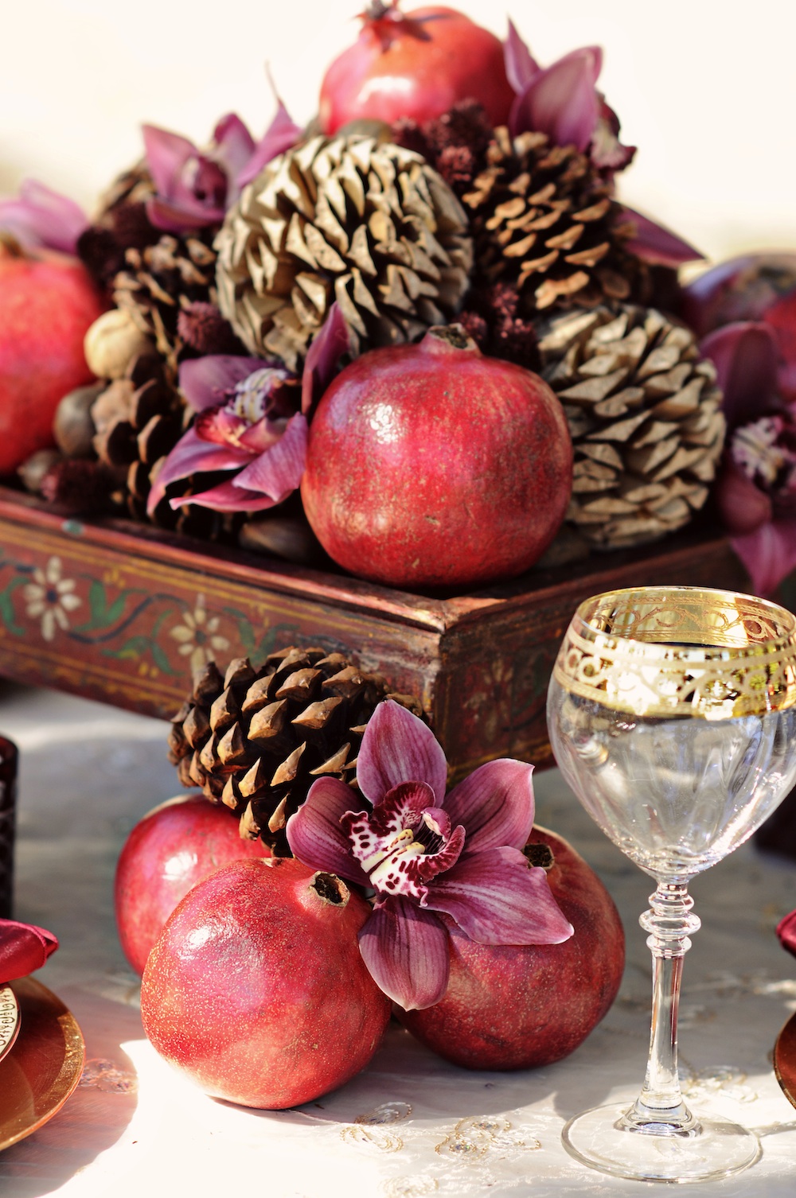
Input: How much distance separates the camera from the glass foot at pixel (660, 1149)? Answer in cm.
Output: ~65.6cm
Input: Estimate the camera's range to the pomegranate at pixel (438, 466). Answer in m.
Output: ~0.734m
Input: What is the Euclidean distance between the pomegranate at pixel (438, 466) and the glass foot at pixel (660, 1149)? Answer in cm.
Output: ~24.7cm
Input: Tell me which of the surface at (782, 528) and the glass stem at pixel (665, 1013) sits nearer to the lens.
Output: The glass stem at pixel (665, 1013)
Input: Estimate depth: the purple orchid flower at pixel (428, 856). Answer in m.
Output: ~0.675m
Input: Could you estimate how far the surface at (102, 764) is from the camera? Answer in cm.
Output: ~103.4cm
